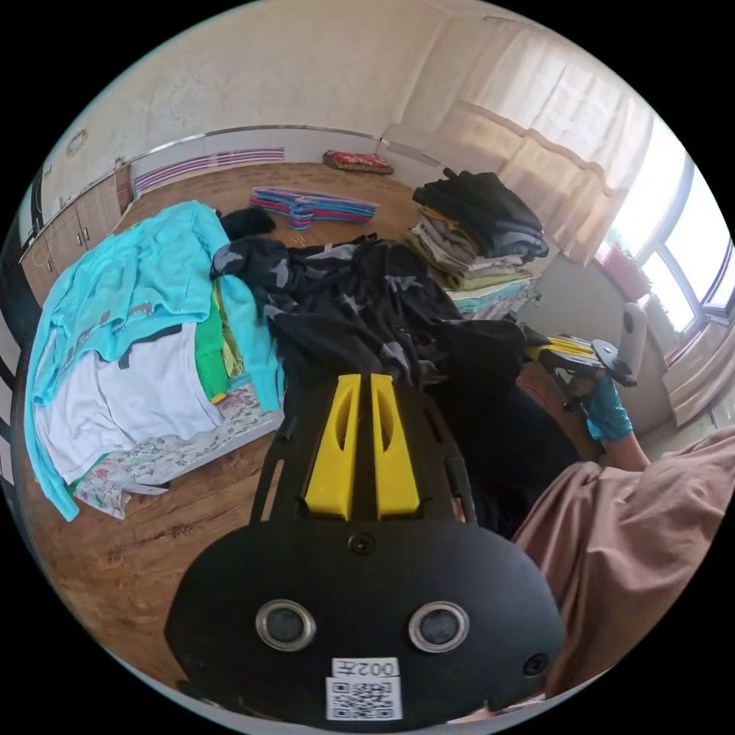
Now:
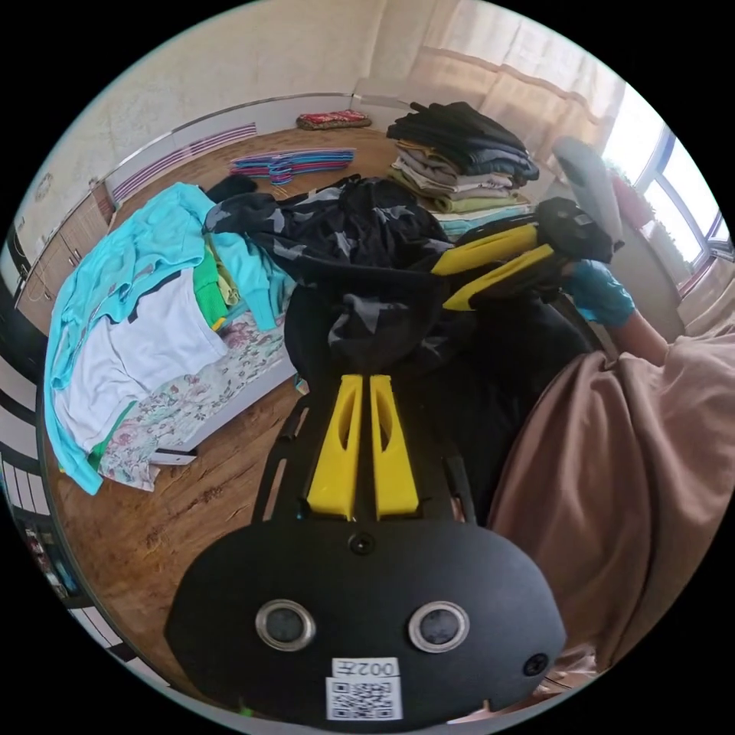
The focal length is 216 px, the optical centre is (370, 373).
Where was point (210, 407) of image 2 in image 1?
[193, 456]
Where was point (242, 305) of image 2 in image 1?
[245, 377]
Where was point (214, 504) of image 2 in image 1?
[182, 540]
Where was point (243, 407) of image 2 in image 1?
[225, 452]
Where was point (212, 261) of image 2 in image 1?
[218, 318]
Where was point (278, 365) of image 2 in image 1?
[269, 423]
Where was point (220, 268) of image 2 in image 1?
[225, 330]
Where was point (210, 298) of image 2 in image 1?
[211, 367]
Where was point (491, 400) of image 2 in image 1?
[489, 523]
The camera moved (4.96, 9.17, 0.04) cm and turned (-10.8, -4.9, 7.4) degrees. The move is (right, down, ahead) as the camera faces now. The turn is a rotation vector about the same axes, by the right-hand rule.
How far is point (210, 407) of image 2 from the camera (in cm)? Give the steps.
In image 1: (193, 456)
Lens distortion: too large to triangulate
Depth by eye: about 51.0 cm
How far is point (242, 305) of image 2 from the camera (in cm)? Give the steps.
In image 1: (245, 377)
Lens distortion: too large to triangulate
Depth by eye: about 33.8 cm
